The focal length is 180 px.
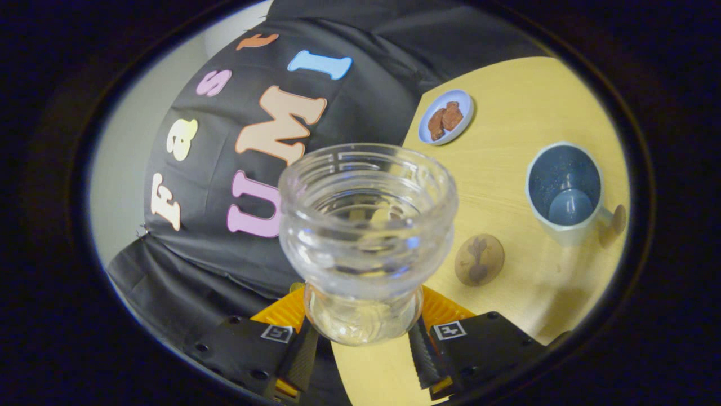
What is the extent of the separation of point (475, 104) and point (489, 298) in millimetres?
452

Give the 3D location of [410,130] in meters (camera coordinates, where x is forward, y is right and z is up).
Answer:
(0.596, 0.162, 0.330)

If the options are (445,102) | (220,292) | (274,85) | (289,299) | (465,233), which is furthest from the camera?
(220,292)

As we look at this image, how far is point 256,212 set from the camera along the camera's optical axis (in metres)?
0.69

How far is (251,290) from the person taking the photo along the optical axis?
2.303 ft

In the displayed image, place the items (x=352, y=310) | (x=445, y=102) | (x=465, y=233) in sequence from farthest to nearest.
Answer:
(x=445, y=102), (x=465, y=233), (x=352, y=310)

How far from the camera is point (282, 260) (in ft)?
2.51

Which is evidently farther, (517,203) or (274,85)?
(274,85)

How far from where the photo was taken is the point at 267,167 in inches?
25.42

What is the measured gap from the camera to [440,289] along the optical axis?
0.823 ft

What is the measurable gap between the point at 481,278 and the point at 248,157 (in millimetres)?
836

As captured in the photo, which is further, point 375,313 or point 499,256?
point 499,256

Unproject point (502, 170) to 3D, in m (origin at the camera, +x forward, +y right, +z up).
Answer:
(0.227, 0.218, 0.073)

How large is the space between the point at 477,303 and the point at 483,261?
6.6cm

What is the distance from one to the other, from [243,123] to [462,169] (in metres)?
0.81

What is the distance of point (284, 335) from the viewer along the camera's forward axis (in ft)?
0.20

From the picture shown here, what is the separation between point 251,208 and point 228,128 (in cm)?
42.4

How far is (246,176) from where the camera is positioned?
2.089 ft

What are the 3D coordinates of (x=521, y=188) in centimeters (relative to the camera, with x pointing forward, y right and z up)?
(18.7, 21.8, 3.5)

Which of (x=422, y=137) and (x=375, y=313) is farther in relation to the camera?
(x=422, y=137)

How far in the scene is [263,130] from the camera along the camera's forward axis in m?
0.60

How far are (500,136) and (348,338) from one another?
38.0cm

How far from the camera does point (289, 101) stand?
0.58m
